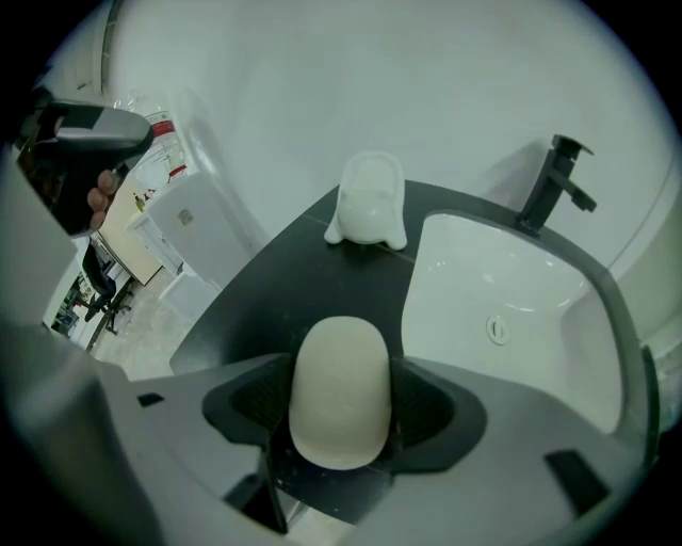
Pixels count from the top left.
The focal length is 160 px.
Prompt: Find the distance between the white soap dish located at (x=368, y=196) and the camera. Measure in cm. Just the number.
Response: 16.5

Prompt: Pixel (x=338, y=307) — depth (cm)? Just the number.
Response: 13.9

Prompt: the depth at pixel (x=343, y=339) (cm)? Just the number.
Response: 9.4

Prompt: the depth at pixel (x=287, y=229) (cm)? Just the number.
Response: 22.2

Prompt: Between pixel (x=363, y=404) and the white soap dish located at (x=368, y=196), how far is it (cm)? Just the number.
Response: 18.2

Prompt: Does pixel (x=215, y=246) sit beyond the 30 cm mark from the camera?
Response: Yes.

